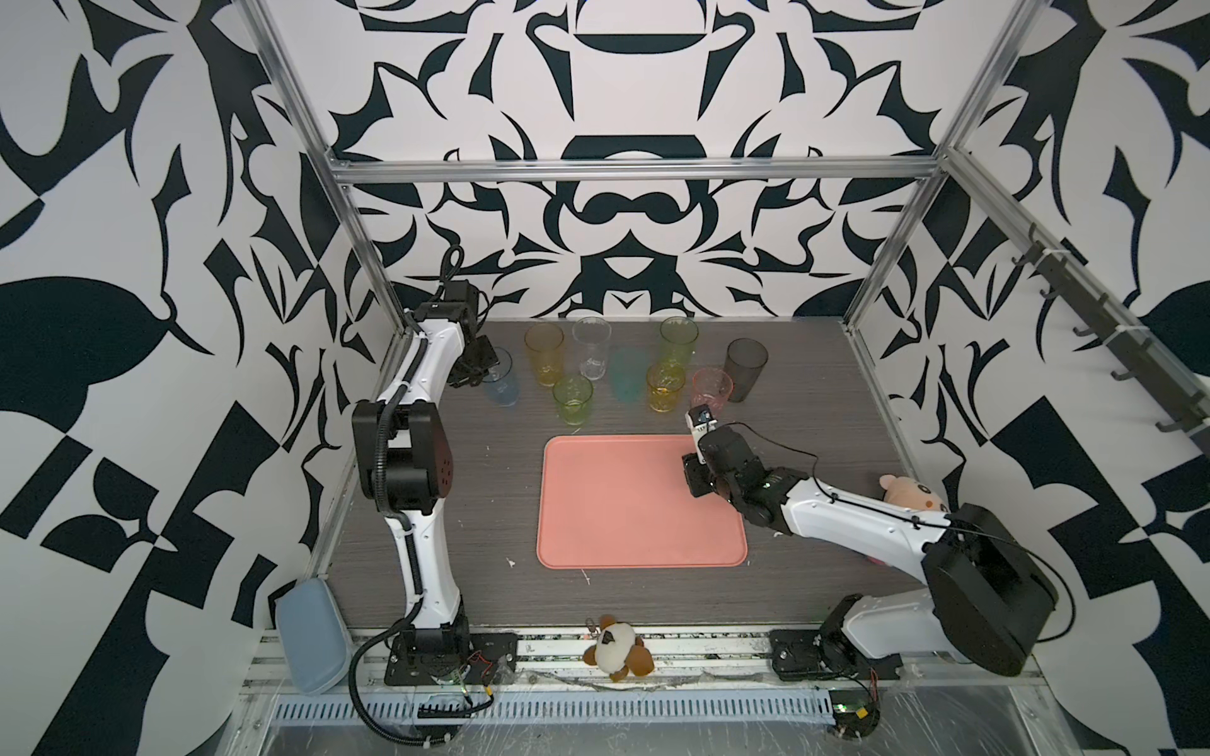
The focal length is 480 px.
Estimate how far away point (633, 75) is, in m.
0.844
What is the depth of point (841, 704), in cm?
73.6
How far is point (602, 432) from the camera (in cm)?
102.3
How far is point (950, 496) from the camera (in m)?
0.943
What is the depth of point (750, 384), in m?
1.039
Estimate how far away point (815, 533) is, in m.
0.592
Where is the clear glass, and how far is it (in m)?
(591, 335), 1.038 m
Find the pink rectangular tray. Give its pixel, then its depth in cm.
(631, 506), 91.3 cm
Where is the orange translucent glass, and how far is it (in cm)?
(545, 339), 101.6 cm
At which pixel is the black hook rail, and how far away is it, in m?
(1152, 371), 0.566 m
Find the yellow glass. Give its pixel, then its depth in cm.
(664, 380), 105.1 cm
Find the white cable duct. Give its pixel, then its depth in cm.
(614, 707), 71.6 cm
